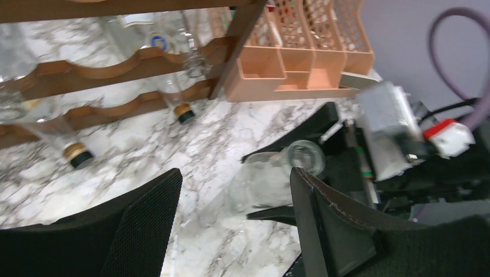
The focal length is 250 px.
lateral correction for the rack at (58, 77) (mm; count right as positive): -183
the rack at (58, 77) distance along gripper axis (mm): 131
